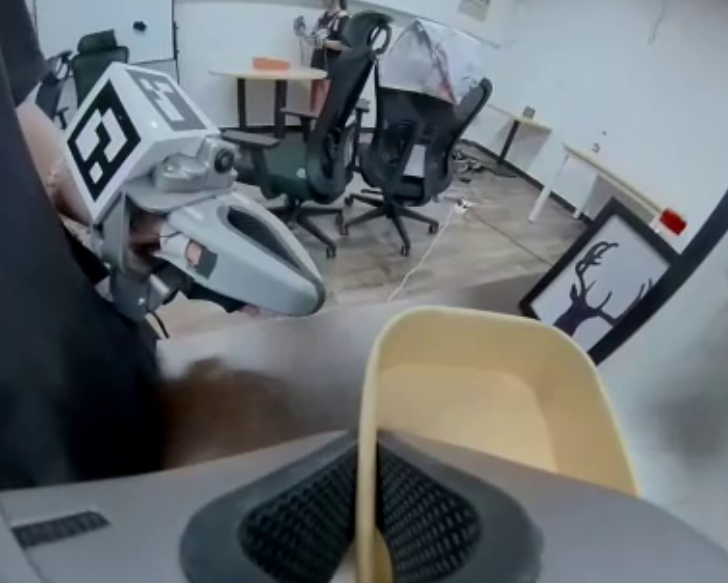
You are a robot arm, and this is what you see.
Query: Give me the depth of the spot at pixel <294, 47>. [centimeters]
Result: approximately 230.5 cm
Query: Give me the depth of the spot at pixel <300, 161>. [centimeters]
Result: approximately 130.8 cm
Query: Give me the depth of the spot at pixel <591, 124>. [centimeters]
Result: approximately 234.4 cm
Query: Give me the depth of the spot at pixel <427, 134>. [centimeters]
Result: approximately 127.5 cm
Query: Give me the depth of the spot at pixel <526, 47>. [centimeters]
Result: approximately 267.8 cm
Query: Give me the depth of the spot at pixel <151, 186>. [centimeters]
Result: approximately 14.2 cm
